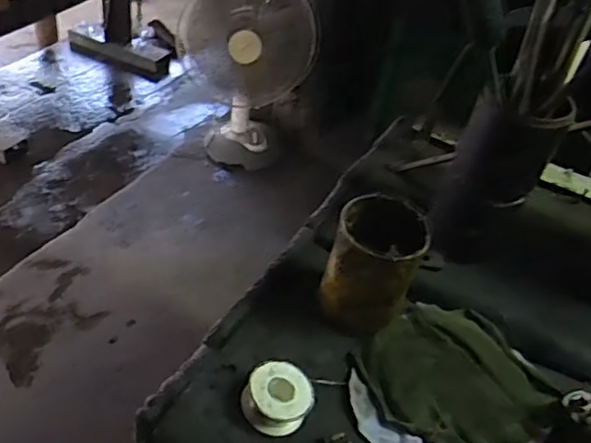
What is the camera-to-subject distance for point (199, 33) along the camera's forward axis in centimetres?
214.9

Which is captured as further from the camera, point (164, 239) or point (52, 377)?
point (164, 239)

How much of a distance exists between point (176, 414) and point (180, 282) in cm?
122.3

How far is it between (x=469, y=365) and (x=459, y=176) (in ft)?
0.610

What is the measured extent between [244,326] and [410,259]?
0.164 m

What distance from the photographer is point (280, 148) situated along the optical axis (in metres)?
2.631

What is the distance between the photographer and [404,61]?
2317mm

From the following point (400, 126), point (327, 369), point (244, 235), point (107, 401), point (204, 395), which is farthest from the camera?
point (244, 235)

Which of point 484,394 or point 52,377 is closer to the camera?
point 484,394

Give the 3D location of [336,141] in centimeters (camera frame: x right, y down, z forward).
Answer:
(15.3, -31.7, 254.7)

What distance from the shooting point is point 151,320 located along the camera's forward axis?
1.574 metres

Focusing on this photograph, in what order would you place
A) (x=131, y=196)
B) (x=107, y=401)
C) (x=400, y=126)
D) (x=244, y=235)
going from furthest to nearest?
(x=131, y=196) → (x=244, y=235) → (x=107, y=401) → (x=400, y=126)

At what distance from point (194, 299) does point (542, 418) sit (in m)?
1.180

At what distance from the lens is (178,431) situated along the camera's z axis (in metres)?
0.476

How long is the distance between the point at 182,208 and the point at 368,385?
168.5cm

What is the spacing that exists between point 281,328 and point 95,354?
42.47 inches

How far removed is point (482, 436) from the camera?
1.699 feet

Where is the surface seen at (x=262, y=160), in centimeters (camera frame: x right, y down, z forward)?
(-14.4, -24.0, 248.4)

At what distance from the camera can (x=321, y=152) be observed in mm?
2596

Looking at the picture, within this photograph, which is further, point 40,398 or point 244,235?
point 244,235

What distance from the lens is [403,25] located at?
225.7cm

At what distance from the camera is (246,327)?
567 mm

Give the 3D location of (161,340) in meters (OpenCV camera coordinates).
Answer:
(-0.342, 0.302, 1.514)
